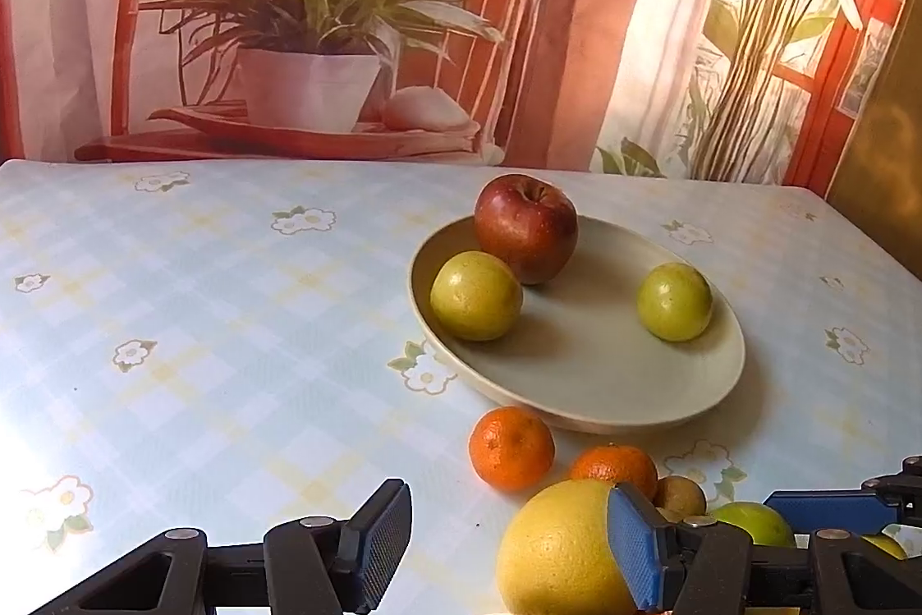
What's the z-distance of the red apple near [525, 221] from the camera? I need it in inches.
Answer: 13.6 in.
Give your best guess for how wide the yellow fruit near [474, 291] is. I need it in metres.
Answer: 0.046 m.
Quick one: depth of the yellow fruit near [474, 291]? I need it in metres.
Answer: 0.306 m.
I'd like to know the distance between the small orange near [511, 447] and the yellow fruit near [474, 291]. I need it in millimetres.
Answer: 90 mm.
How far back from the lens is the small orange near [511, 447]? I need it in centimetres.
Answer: 24.9 cm.
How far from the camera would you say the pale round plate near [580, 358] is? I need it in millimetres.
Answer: 338 mm.
